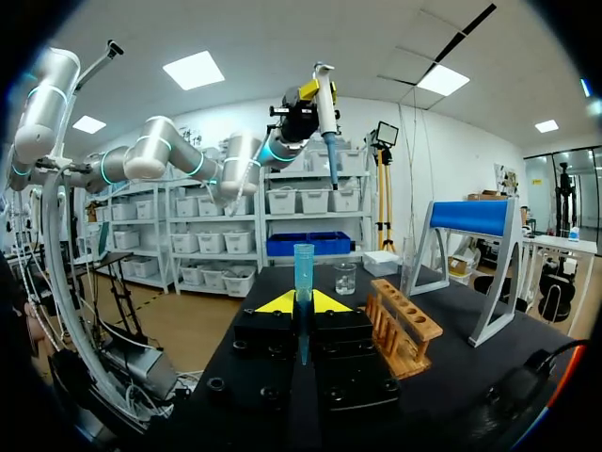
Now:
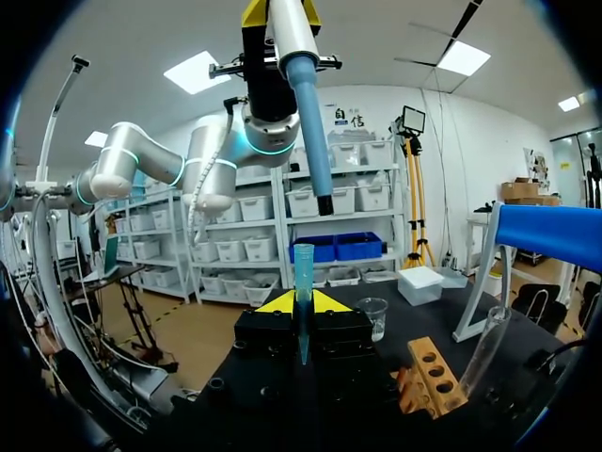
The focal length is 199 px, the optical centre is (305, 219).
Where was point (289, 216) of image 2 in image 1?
[268, 212]
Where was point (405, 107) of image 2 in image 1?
[381, 122]
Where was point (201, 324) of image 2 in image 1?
[182, 312]
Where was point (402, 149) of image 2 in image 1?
[374, 158]
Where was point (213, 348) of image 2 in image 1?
[195, 334]
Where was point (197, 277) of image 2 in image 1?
[176, 267]
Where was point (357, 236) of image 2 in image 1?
[328, 235]
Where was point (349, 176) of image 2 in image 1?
[324, 180]
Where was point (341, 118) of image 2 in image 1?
hidden
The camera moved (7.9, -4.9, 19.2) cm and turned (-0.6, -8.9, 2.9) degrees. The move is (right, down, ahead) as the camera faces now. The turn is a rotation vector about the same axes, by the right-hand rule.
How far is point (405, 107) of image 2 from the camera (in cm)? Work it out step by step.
In image 1: (381, 122)
Lens distortion: too large to triangulate
Depth ≈ 129.3 cm
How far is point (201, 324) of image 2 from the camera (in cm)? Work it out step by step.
In image 1: (182, 312)
Lens distortion: too large to triangulate
Depth ≈ 159.1 cm
